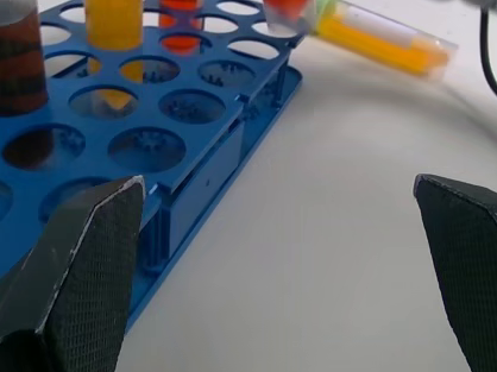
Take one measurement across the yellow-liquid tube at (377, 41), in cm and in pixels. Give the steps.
Actual size ≈ 3.3 cm
Opposite edges: (370, 58), (388, 18)
Size in the image = √((388 - 370)² + (58 - 18)²) = 44 px
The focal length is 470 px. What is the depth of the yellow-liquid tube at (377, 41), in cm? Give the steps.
Depth = focal length · actual size / size in the image = 470 · 3.3 / 44 = 35.2 cm
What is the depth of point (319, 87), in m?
0.321
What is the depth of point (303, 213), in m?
0.220
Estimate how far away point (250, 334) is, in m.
0.165
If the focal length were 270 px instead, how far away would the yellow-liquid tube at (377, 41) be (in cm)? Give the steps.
Depth = focal length · actual size / size in the image = 270 · 3.3 / 44 = 20.2 cm
